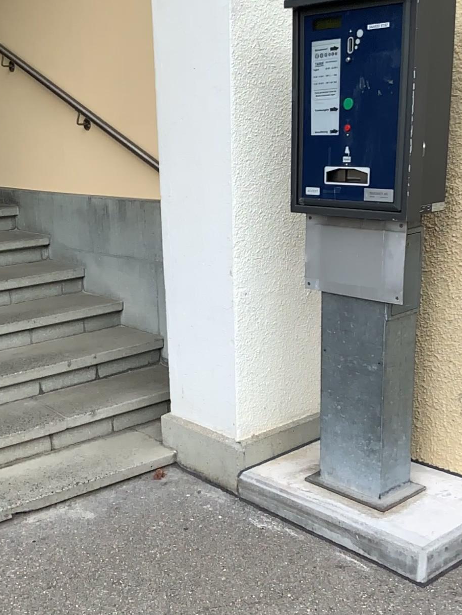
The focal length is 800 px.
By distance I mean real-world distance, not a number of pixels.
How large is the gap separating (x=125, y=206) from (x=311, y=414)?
1534 millimetres

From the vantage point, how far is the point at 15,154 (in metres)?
4.68

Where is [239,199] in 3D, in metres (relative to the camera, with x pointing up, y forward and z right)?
(0.39, 2.90, 0.03)

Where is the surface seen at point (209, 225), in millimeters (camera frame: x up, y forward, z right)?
(299, 2972, -81)

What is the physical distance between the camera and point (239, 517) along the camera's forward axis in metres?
2.93

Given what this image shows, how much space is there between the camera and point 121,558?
105 inches

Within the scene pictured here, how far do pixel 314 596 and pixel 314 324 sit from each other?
1.09 meters

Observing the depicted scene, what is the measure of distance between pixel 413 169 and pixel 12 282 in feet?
7.84

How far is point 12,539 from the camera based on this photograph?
9.02ft

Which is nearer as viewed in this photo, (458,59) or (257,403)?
(458,59)

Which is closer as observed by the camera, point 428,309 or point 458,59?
point 458,59

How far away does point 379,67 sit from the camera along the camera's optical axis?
7.94 feet

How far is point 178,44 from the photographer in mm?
2908

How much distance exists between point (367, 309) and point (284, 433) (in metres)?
0.73

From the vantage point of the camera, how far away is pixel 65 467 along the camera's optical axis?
3.16 metres

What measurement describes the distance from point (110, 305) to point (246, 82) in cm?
170

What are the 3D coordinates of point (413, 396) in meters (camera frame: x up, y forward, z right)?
(-0.34, 3.06, 0.69)

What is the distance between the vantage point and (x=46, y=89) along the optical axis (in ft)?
14.5

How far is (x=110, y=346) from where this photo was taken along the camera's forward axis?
3.94 m

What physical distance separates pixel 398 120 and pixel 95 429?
1816 millimetres
